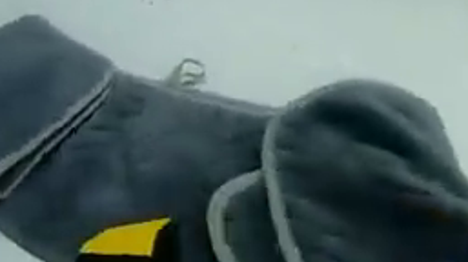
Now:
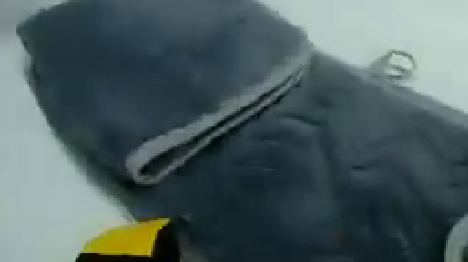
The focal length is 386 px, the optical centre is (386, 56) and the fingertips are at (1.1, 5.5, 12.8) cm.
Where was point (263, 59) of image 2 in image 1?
[75, 86]
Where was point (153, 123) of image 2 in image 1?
out of view
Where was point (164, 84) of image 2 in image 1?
[5, 120]
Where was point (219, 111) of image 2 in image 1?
[43, 134]
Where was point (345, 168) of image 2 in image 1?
[135, 162]
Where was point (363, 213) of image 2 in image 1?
[148, 194]
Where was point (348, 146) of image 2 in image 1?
[139, 144]
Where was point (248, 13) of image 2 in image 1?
[64, 51]
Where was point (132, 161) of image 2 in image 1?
out of view
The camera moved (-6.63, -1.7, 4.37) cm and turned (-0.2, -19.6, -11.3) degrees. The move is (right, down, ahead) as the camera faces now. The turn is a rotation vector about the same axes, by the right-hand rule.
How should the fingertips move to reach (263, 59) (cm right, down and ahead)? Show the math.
Match in image 1: (75, 86)
Lens distortion: too large to triangulate
Depth by eye: about 24.0 cm
Right of the camera: about -8.0 cm
Down from the camera: about 0.2 cm
From the fingertips = (right, down, depth) - fingertips = (-8.0, 0.2, 24.0) - (1.1, 5.5, 12.8) = (-9.1, -5.3, 11.2) cm
Would the fingertips close on that exact spot? no
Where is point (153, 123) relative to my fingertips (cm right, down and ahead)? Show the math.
Match in image 1: out of view, so can't triangulate
Depth by eye: about 16.9 cm
Right of the camera: about -11.9 cm
Down from the camera: about 3.4 cm
From the fingertips = (right, down, depth) - fingertips = (-11.9, 3.4, 16.9) - (1.1, 5.5, 12.8) = (-13.0, -2.1, 4.1) cm
Would the fingertips close on that exact spot? no
